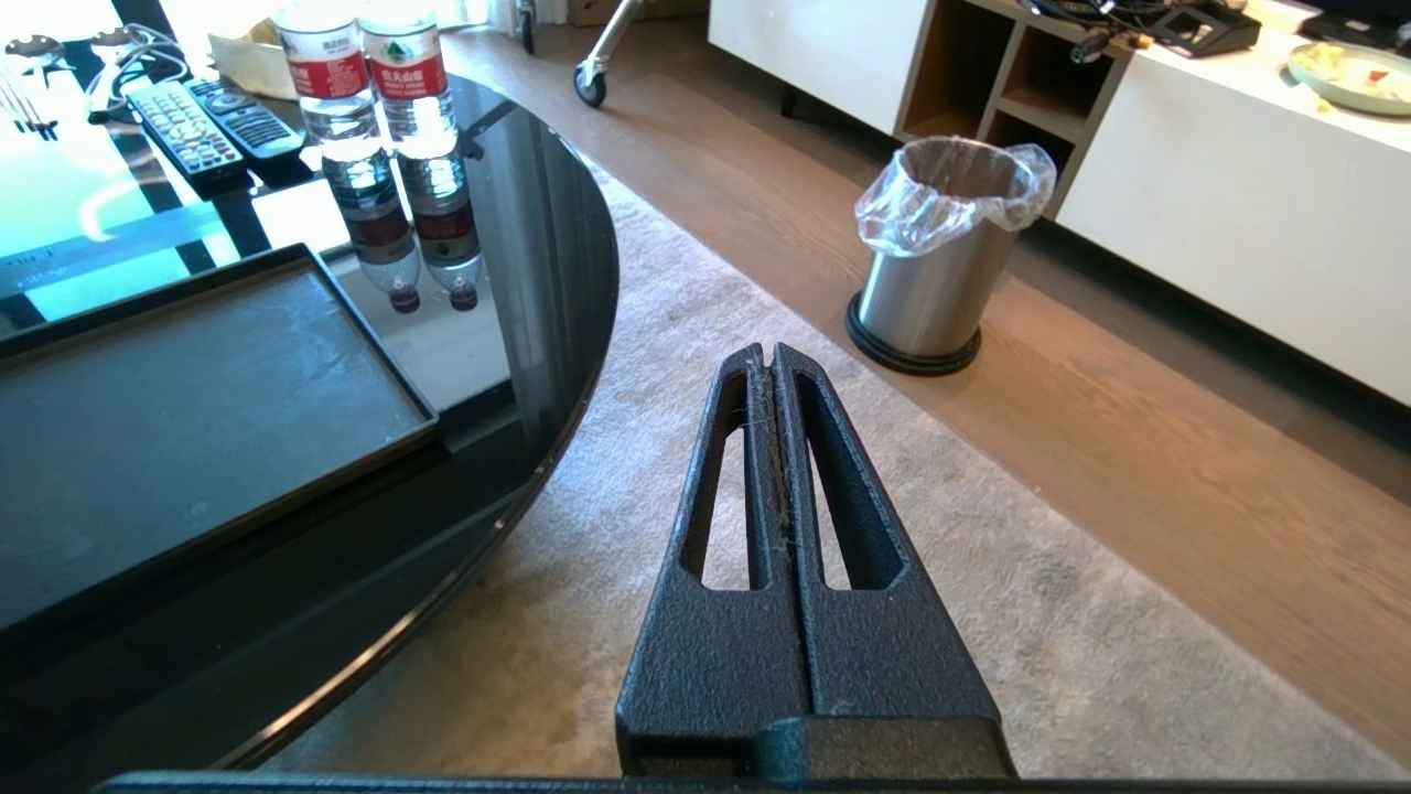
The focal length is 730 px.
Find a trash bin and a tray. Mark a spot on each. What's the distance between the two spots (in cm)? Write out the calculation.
Trash bin: at (923, 235), depth: about 94.7 cm
Tray: at (203, 400), depth: about 44.0 cm
Difference across the image: about 63.3 cm
Depth difference = 94.7 - 44.0 = 50.7 cm
Straight-line distance = sqrt(difference across the image^2 + depth difference^2) = sqrt(63.3^2 + 50.7^2) = 81.1 cm
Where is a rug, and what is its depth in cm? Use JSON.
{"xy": [1133, 698], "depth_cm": 85.0}
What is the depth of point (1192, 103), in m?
1.05
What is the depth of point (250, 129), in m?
0.69
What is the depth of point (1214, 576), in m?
0.96
